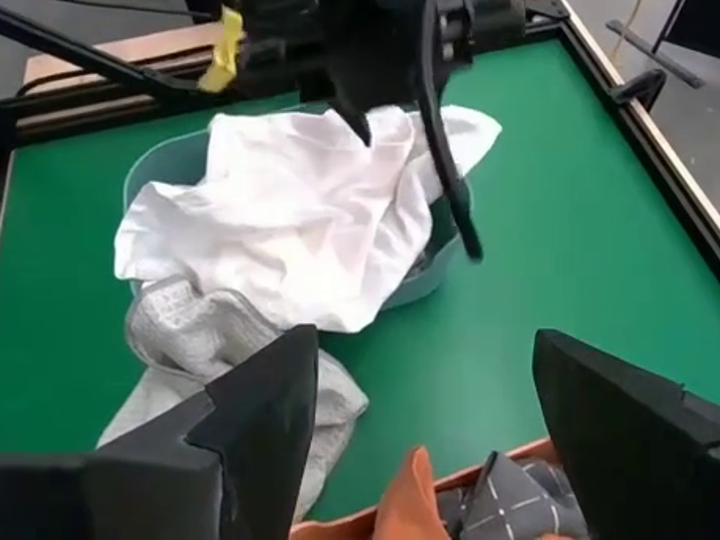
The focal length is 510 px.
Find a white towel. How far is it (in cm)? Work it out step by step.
Location: (297, 231)
Edges: (123, 219), (430, 219)
Span in the image = 430 - 123 = 307 px
Actual span: about 25.1 cm
Depth = focal length * actual span / span in the image = 510 * 25.1 / 307 = 41.7 cm
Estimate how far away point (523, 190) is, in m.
0.571
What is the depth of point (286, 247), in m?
0.403
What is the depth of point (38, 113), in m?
0.639
